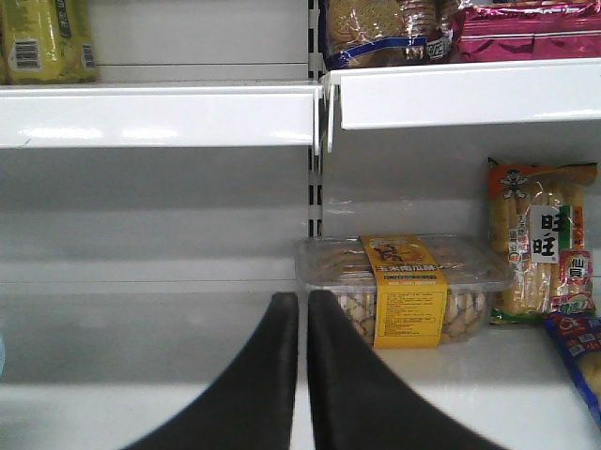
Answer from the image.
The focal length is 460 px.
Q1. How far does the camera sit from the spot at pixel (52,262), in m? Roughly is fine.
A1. Looks like 0.67 metres.

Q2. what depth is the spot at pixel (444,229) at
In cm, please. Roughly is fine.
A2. Looks like 64 centimetres.

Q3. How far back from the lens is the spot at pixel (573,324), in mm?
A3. Around 518 millimetres.

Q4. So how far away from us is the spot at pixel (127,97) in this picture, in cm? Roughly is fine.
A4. Roughly 25 centimetres.

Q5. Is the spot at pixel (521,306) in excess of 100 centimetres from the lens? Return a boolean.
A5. False

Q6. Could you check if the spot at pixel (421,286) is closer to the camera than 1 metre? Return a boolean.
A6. True

